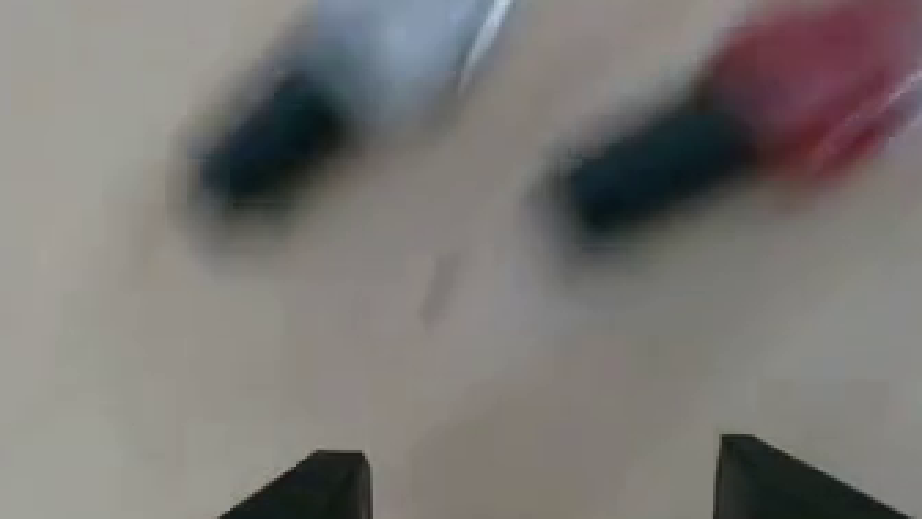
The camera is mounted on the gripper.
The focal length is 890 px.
In this photo, which edge of the red bottle located at (821, 83) faces toward the pale bottle located at (382, 31): right or left?
Left
If this photo were mirrored by mistake, on which side of the red bottle located at (821, 83) would the pale bottle located at (382, 31) appear, left or right?
Right
